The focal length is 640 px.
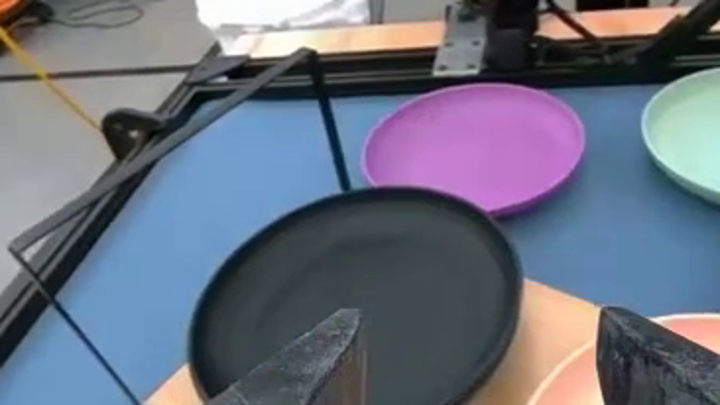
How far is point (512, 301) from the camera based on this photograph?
0.343 m

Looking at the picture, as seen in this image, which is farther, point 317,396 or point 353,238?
point 353,238

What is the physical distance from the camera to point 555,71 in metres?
0.641

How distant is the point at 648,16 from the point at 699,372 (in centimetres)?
73.6

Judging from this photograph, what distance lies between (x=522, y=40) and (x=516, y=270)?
1.223ft

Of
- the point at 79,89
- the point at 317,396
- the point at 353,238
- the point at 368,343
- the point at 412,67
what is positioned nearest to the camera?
the point at 317,396

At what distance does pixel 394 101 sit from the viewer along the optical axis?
0.690 m

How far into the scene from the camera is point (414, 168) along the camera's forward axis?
22.74 inches

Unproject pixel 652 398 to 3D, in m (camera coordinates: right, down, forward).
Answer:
(0.039, 0.026, 0.081)

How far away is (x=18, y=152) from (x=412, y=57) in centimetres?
244.4

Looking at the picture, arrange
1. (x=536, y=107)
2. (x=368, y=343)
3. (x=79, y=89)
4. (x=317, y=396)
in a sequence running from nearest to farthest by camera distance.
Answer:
(x=317, y=396) < (x=368, y=343) < (x=536, y=107) < (x=79, y=89)

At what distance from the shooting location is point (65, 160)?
2589 millimetres

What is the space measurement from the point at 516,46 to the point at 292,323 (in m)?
0.403

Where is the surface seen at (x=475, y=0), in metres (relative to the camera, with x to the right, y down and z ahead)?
(0.120, -0.208, 0.659)

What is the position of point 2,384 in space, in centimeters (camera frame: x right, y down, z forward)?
(-26.4, 13.6, 49.4)

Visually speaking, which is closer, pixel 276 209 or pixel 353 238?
pixel 353 238

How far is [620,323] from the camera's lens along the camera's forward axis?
0.308 feet

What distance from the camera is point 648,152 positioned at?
535 millimetres

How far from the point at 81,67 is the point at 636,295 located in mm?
3291

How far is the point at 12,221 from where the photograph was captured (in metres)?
2.331

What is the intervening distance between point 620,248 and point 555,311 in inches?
4.56

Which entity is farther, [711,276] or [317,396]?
[711,276]

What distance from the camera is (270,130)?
0.693 metres
